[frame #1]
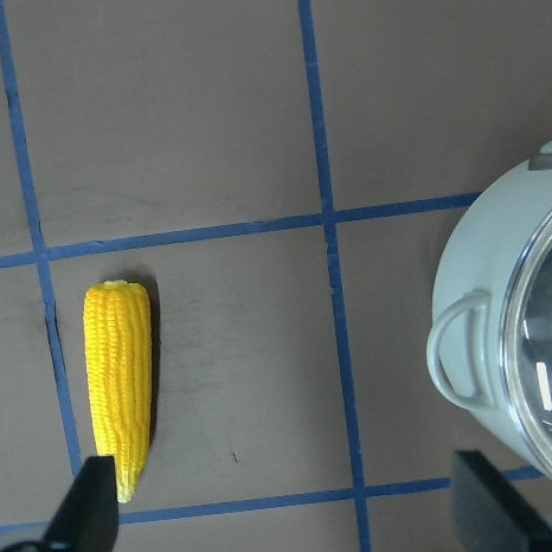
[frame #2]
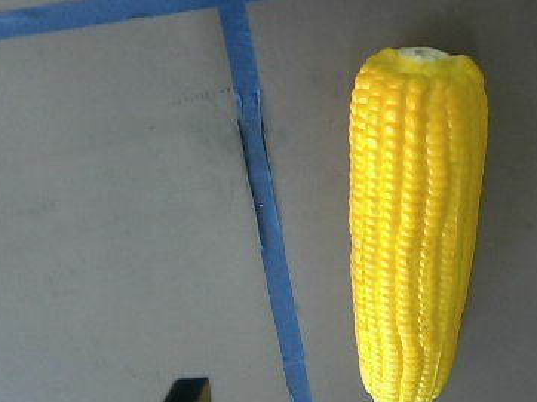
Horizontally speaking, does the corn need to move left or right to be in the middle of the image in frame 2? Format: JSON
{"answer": "left"}
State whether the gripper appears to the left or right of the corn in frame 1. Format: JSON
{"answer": "right"}
